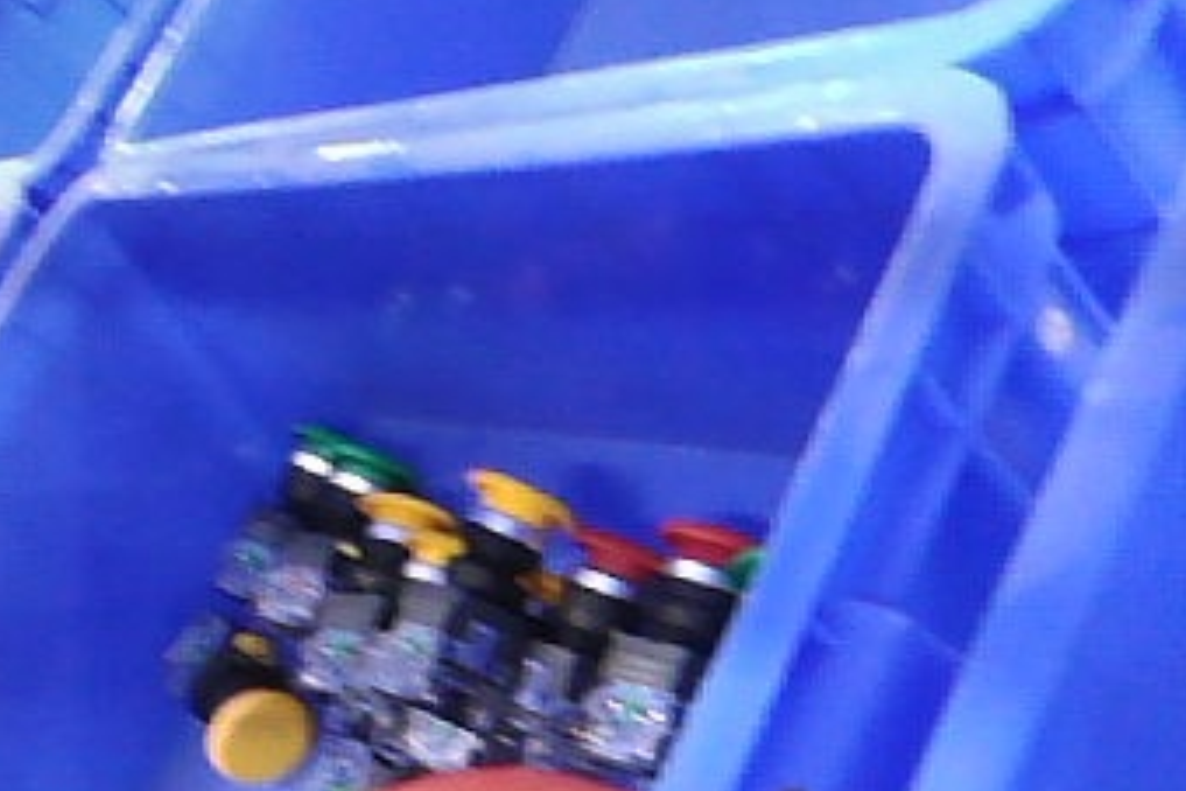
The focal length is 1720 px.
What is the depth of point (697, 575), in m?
0.518
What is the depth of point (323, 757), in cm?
63.8
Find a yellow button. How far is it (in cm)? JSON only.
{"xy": [264, 729], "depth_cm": 63.6}
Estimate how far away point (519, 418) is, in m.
0.643
